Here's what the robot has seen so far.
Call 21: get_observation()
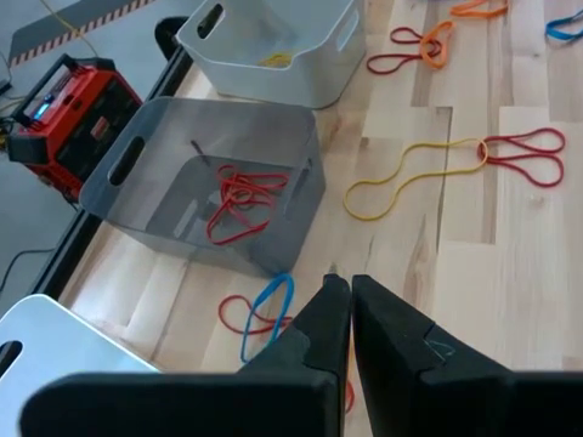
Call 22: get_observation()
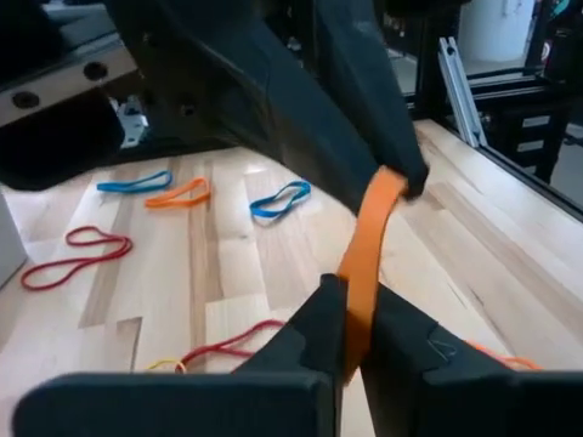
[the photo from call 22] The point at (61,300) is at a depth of 30cm.
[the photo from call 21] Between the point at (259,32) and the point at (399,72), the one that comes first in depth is the point at (399,72).
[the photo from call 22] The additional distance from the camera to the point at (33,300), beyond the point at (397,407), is 24cm.
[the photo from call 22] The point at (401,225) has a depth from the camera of 34cm.
